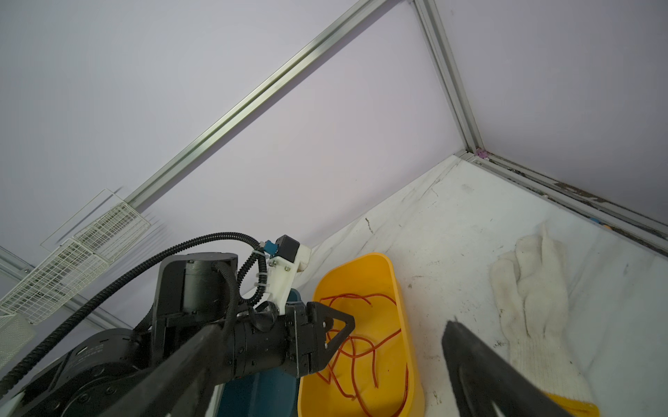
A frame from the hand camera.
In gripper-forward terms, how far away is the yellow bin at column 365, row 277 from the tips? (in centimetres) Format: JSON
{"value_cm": 28.2}
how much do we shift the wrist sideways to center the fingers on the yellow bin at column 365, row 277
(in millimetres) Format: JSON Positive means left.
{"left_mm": -73}
